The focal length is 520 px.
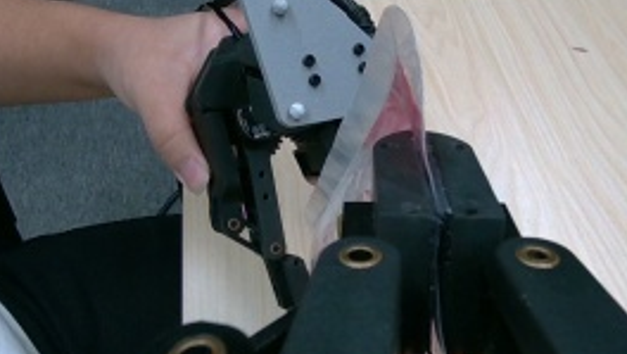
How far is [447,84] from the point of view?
454 millimetres

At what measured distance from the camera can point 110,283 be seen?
44.5 centimetres

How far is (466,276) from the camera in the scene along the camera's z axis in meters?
0.080

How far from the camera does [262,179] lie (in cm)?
23.5

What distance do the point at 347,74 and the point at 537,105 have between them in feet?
0.989

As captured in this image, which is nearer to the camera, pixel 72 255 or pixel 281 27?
pixel 281 27

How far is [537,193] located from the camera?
38.9 cm

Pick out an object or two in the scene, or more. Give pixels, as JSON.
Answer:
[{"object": "bag", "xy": [393, 112]}]

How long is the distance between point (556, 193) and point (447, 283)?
352 millimetres

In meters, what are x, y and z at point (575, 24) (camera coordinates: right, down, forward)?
(0.270, -0.156, 0.495)

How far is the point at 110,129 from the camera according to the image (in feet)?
3.983

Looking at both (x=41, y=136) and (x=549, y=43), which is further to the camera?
(x=41, y=136)

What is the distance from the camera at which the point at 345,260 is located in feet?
0.240

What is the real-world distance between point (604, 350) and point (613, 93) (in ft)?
1.537

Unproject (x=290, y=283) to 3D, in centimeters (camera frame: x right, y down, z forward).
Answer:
(-0.9, 4.8, 24.0)

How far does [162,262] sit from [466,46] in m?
0.339

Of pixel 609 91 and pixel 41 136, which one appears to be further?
pixel 41 136

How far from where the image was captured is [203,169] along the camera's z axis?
0.756 feet
